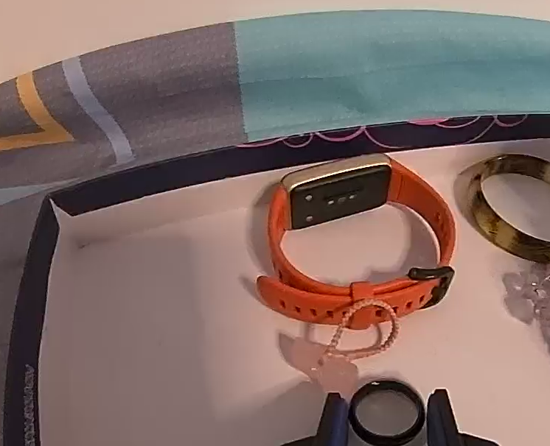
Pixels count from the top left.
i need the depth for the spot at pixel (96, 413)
13.0 centimetres
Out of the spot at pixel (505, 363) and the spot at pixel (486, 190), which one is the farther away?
the spot at pixel (486, 190)
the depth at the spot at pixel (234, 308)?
15.2 centimetres
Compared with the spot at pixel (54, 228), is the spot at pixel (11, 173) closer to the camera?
no
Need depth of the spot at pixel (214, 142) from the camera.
25.4 centimetres
